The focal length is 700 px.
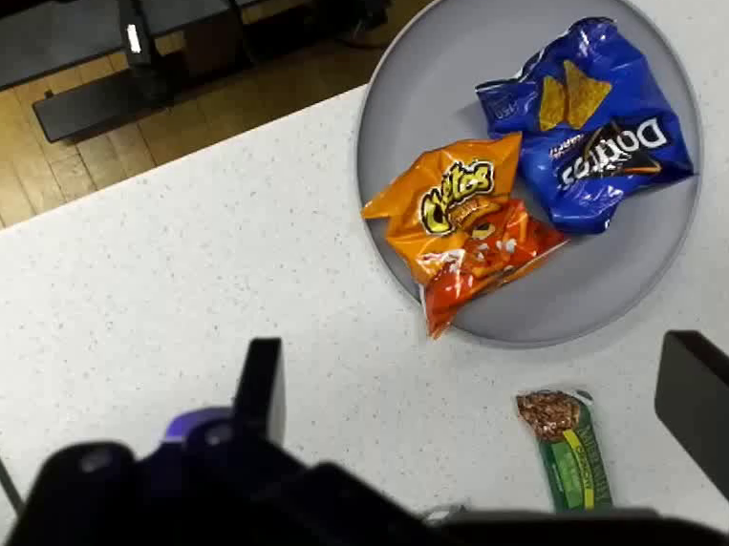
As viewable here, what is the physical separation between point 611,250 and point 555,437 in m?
0.15

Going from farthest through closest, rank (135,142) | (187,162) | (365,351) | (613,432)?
1. (135,142)
2. (613,432)
3. (365,351)
4. (187,162)

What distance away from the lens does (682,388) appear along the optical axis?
150mm

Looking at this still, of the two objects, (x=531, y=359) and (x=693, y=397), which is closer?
(x=693, y=397)

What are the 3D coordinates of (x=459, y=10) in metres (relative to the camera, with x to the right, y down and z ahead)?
(0.065, -0.182, 0.490)

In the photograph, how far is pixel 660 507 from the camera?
0.57m

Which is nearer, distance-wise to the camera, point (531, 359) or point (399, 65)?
point (399, 65)

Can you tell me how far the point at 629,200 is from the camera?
21.07 inches

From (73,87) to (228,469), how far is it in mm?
1324

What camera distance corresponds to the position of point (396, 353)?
512 mm

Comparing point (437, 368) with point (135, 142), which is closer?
point (437, 368)

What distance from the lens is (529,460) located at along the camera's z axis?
0.54m

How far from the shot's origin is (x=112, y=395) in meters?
0.47

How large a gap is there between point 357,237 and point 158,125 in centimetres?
92.7

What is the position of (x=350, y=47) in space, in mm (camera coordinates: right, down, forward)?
(-29, -440, 1364)

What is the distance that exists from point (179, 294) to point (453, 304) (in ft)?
0.62

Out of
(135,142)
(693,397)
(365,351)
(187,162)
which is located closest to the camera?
(693,397)

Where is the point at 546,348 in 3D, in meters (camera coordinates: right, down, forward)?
(0.139, 0.058, 0.537)

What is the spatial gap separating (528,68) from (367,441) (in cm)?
28.9

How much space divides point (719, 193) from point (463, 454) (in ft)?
0.94

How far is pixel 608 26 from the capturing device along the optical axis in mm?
487

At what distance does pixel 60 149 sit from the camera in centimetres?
126.9

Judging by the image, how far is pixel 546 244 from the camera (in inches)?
18.93
